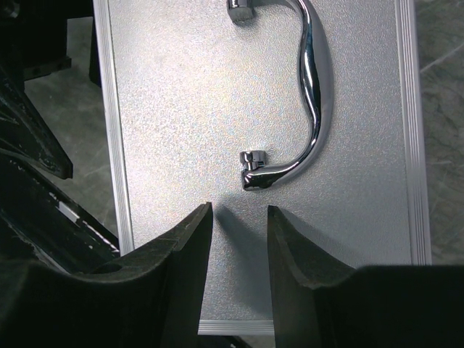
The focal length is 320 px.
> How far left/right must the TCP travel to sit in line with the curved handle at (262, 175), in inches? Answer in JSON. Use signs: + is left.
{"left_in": -0.5}
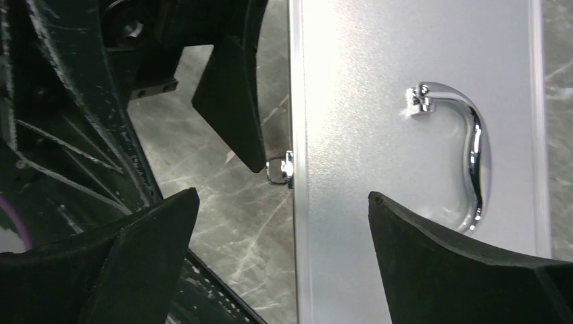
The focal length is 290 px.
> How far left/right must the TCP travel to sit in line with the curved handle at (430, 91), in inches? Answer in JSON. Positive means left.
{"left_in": -3.4}
